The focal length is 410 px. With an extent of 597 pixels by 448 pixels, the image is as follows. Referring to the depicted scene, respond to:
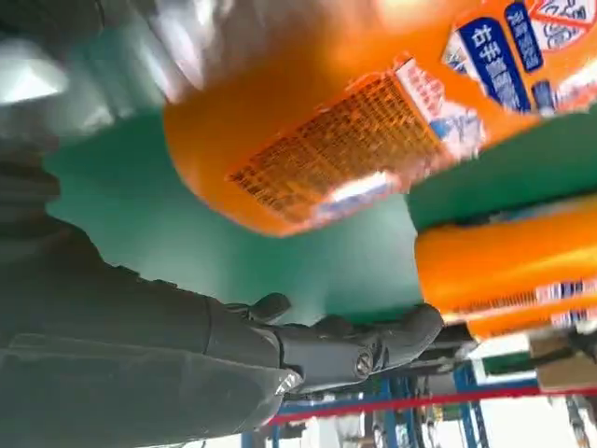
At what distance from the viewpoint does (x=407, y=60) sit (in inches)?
3.77

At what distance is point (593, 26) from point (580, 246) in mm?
207

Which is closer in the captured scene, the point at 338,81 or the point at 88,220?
the point at 338,81

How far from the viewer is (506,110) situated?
105mm

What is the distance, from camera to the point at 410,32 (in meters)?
0.091

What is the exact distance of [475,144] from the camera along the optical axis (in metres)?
0.117

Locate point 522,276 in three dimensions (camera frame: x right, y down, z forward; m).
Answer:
(0.155, 0.037, 0.264)

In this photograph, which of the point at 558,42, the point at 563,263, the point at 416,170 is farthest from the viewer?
the point at 563,263

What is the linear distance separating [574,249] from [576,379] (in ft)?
2.787

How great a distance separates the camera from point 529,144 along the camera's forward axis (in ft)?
0.759

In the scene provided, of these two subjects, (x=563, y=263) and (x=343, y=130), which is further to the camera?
(x=563, y=263)

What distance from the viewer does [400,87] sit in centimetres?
10.1

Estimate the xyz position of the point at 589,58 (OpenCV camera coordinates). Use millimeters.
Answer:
(70, -40, 91)

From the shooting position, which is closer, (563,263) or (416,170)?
(416,170)

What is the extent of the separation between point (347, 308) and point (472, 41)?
1.585 ft

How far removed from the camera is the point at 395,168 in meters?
0.125

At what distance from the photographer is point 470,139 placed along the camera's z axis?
11.5cm

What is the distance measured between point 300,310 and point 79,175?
13.91 inches

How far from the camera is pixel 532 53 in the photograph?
0.091 meters

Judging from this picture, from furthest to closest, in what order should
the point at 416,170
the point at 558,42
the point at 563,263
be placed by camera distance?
the point at 563,263 → the point at 416,170 → the point at 558,42

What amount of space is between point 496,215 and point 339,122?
0.238 metres

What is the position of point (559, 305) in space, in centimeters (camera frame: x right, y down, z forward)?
(23.4, 7.4, 33.8)
